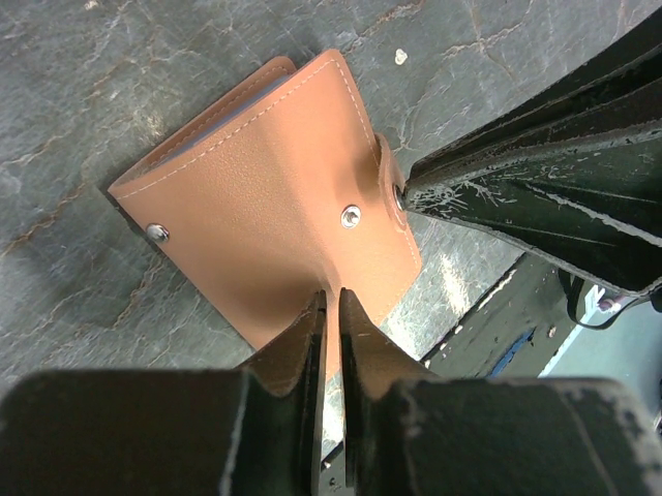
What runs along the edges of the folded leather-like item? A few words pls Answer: a line of light stitching
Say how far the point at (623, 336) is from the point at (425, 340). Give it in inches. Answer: 13.9 in
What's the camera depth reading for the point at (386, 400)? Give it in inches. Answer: 1.5 in
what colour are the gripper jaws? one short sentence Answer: The gripper jaws are black.
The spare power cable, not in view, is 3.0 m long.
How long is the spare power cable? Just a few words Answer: 3.0 m
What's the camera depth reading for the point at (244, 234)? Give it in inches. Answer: 4.9 in
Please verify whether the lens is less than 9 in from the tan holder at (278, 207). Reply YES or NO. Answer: YES
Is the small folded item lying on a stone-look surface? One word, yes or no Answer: Yes
